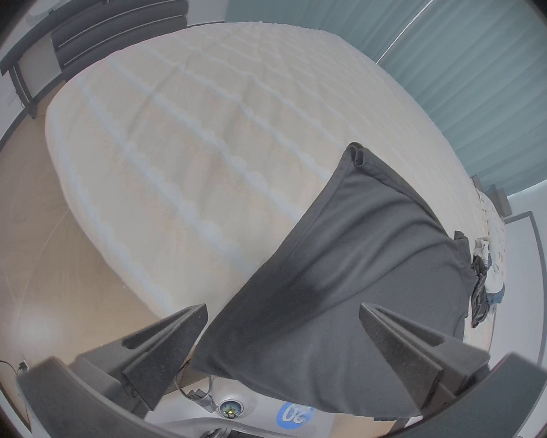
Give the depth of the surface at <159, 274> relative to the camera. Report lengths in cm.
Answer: approximately 13.0 centimeters
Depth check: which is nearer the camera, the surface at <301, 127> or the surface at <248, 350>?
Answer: the surface at <248, 350>
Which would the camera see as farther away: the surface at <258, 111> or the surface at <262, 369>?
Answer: the surface at <258, 111>
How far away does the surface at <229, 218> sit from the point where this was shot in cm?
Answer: approximately 16.3 centimeters
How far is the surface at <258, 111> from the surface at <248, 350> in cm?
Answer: approximately 29.7 centimeters
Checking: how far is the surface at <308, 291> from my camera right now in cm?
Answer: approximately 16.0 centimeters
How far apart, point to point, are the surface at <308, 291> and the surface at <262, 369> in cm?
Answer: approximately 9.3 centimeters
